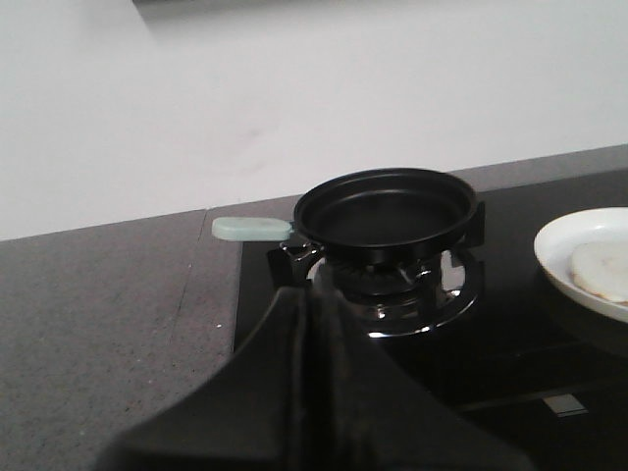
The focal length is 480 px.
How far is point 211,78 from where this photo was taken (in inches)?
25.26

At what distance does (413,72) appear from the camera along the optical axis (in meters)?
0.66

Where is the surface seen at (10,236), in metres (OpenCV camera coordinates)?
(-0.445, 0.034, 0.710)

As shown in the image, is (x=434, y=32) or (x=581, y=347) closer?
(x=581, y=347)

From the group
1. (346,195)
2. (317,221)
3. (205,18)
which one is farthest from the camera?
(205,18)

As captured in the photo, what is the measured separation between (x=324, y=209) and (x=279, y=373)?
39.1 centimetres

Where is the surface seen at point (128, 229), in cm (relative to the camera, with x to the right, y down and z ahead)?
(-26.6, 2.2, 68.8)

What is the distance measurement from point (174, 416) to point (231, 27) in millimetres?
620

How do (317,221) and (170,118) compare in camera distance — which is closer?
(317,221)

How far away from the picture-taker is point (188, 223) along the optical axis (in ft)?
2.23

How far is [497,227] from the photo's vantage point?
0.55 metres

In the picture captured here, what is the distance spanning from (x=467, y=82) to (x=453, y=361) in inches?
17.35

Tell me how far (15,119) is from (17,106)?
0.02 m

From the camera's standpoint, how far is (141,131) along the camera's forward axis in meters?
0.66

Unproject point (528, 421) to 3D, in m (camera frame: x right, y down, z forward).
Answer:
(0.137, 0.133, 0.312)

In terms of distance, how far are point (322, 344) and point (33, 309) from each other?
0.53 meters

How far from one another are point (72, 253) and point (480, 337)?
0.52m

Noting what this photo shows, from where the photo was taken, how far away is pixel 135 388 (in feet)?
1.29

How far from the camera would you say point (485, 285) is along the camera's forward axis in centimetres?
44.8

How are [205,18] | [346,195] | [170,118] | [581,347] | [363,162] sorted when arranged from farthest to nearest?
1. [363,162]
2. [170,118]
3. [205,18]
4. [346,195]
5. [581,347]

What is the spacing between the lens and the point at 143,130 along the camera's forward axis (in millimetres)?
663

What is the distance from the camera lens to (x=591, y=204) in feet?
1.85

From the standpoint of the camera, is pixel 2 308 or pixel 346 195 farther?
pixel 2 308
